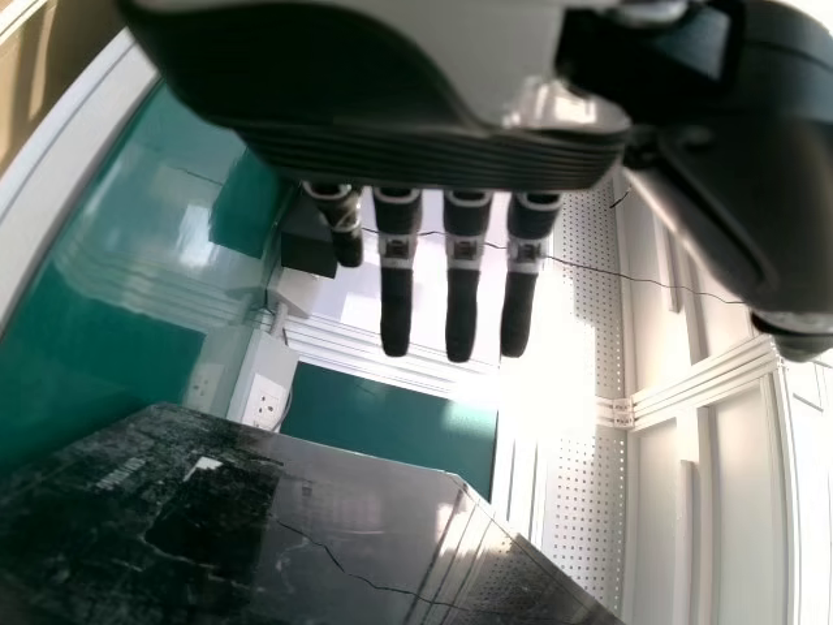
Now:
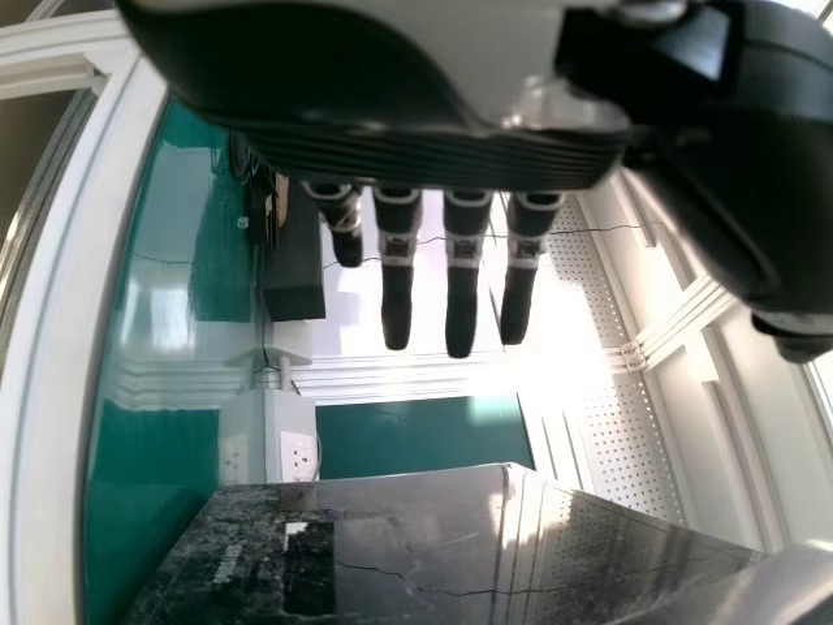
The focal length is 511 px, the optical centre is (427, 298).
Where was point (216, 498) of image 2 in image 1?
[151, 410]
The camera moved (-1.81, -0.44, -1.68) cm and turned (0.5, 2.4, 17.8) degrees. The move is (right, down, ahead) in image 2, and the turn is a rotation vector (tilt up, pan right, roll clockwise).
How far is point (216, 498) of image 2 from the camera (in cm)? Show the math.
Match in image 1: (151, 410)
Lens distortion: too large to triangulate
Depth ≈ 29.2 cm
